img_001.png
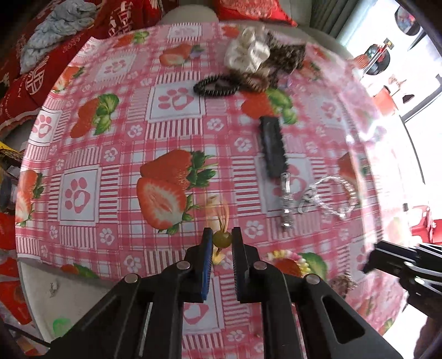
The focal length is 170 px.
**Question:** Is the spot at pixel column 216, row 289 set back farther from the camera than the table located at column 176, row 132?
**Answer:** No.

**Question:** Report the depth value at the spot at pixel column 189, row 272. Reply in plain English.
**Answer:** The distance from the camera to the spot at pixel column 189, row 272 comes out to 0.078 m.

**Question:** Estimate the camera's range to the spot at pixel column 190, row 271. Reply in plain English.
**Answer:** Relative to the camera, the spot at pixel column 190, row 271 sits at a depth of 0.079 m.

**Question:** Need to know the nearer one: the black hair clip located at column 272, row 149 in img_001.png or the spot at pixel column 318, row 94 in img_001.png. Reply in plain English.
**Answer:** In the comparison between the black hair clip located at column 272, row 149 in img_001.png and the spot at pixel column 318, row 94 in img_001.png, the closer to the camera is the black hair clip located at column 272, row 149 in img_001.png.

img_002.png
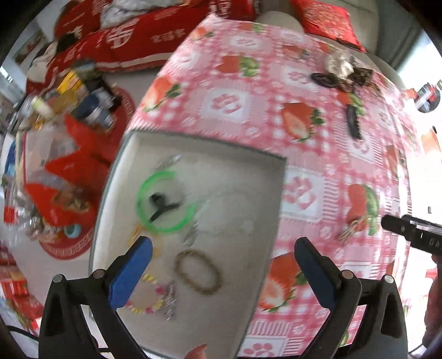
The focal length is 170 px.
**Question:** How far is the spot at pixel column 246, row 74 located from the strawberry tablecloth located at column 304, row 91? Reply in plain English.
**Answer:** Measured point to point, the spot at pixel column 246, row 74 and the strawberry tablecloth located at column 304, row 91 are 0.116 m apart.

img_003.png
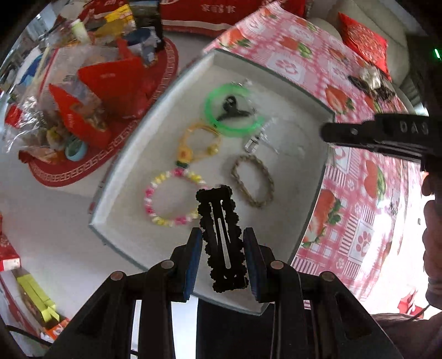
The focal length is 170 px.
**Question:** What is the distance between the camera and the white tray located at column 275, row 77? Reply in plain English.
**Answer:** The depth of the white tray located at column 275, row 77 is 0.203 m.

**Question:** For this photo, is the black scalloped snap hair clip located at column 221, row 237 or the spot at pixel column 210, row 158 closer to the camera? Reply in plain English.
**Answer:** Checking the black scalloped snap hair clip located at column 221, row 237 against the spot at pixel column 210, row 158, the one with less depth is the black scalloped snap hair clip located at column 221, row 237.

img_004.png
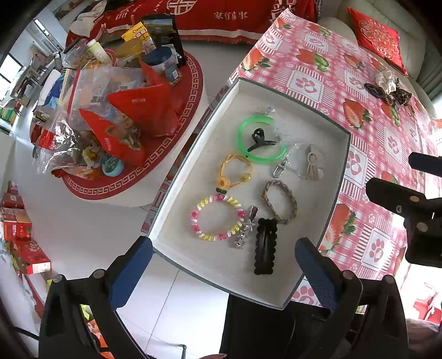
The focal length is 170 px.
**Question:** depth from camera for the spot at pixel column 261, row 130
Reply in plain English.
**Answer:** The z-distance from the camera to the spot at pixel column 261, row 130 is 0.227 m.

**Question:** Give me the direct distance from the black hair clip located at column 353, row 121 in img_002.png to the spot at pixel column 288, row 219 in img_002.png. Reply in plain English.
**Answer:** The estimated distance from the spot at pixel column 288, row 219 in img_002.png to the black hair clip located at column 353, row 121 in img_002.png is 0.240 m.

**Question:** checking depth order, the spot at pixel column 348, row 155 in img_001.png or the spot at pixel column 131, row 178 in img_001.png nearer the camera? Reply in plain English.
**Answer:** The nearer to the camera, of the spot at pixel column 348, row 155 in img_001.png and the spot at pixel column 131, row 178 in img_001.png, is the spot at pixel column 131, row 178 in img_001.png.

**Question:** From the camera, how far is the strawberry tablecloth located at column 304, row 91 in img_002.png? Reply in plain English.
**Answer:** The distance from the camera to the strawberry tablecloth located at column 304, row 91 in img_002.png comes out to 0.261 m.

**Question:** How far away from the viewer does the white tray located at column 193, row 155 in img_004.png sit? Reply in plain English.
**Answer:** The white tray located at column 193, row 155 in img_004.png is at a depth of 0.234 m.

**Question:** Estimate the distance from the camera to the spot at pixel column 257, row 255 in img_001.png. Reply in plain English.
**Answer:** Along the camera's viewing axis, the spot at pixel column 257, row 255 in img_001.png is 0.094 m out.

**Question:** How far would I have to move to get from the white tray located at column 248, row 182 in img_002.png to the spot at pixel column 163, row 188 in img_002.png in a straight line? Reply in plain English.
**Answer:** The white tray located at column 248, row 182 in img_002.png and the spot at pixel column 163, row 188 in img_002.png sit about 0.110 m from each other.

